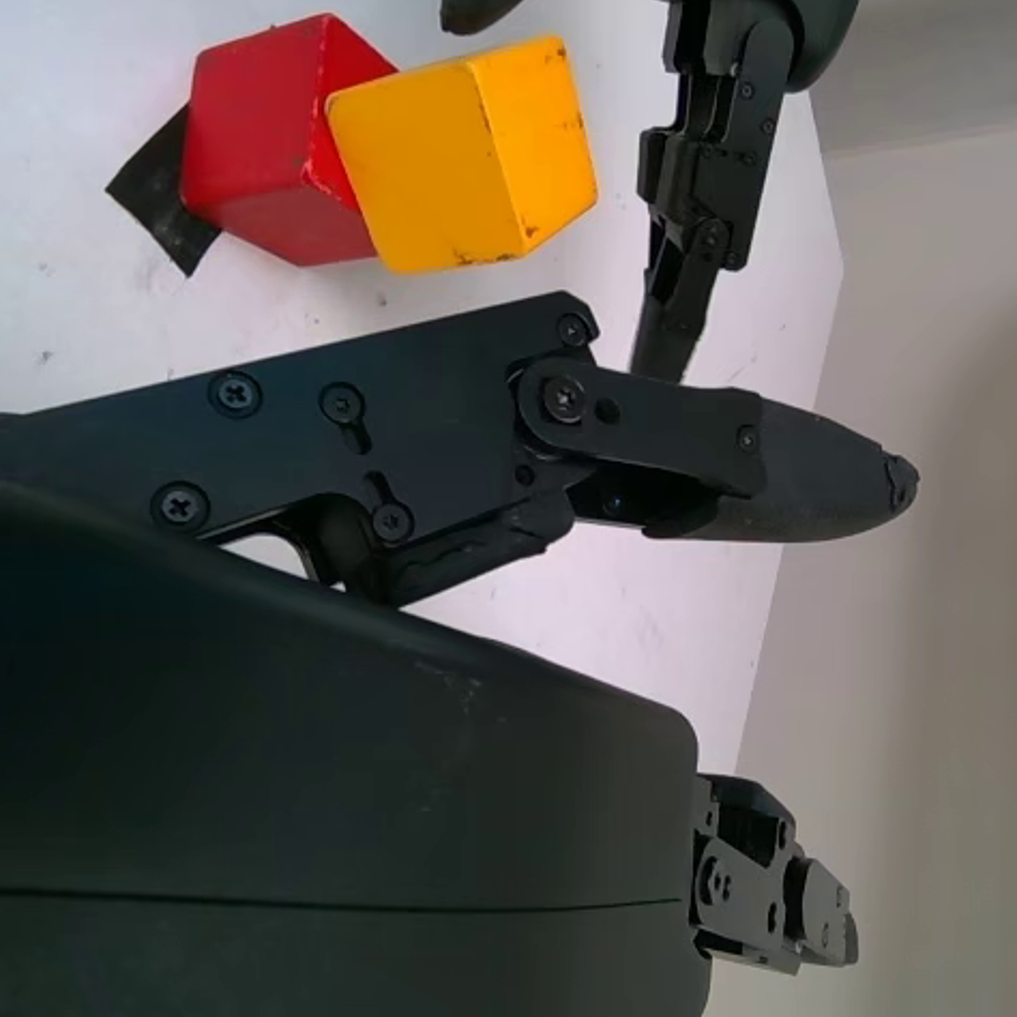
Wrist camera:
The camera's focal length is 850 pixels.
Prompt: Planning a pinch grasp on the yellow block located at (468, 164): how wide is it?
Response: ~2.5 inches

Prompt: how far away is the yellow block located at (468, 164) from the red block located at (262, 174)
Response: ~2.2 inches

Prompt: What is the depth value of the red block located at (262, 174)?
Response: ~8.6 inches

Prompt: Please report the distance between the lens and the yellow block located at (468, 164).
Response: ~8.2 inches

